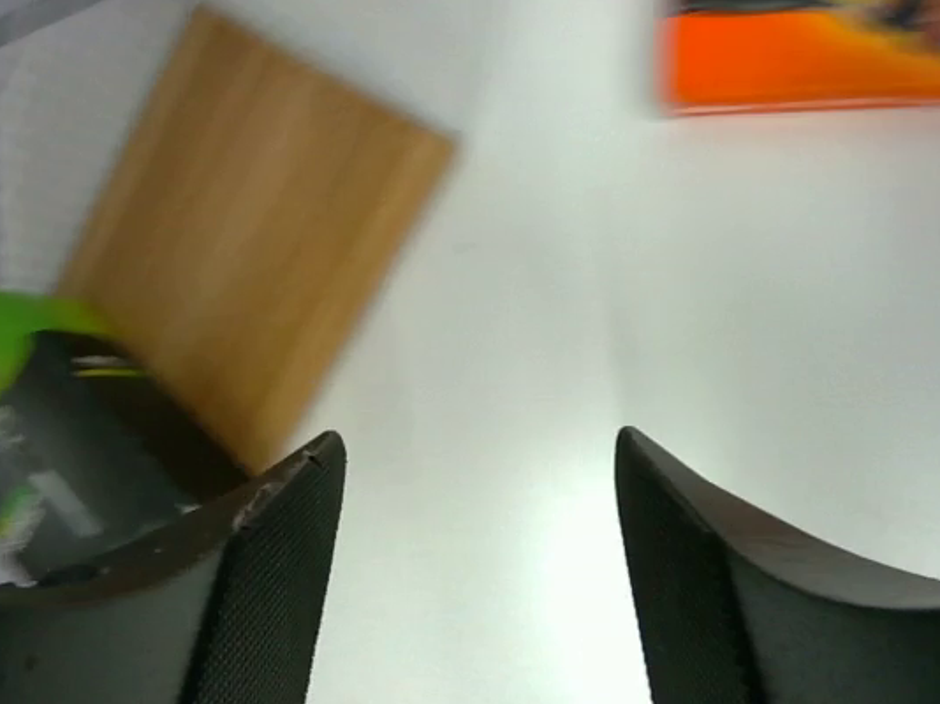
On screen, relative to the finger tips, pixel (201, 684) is lower.
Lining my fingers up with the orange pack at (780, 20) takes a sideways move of 117 mm right.
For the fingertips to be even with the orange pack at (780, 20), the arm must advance 184 mm.
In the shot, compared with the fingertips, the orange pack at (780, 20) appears higher.
